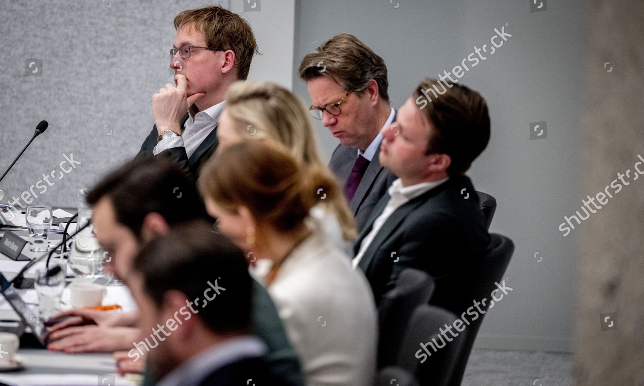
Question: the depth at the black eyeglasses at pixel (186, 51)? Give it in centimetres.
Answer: Roughly 286.7 centimetres from the viewpoint.

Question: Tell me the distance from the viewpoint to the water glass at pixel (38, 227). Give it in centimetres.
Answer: I'd estimate 266.4 centimetres.

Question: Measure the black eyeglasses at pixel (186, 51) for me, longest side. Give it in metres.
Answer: About 0.158 metres, I think.

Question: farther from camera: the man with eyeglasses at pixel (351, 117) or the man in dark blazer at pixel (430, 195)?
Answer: The man with eyeglasses is farther.

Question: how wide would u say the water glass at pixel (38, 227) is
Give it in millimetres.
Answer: Close to 63 millimetres.

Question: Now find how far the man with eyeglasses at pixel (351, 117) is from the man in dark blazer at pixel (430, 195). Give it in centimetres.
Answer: I'd say 57.0 centimetres.

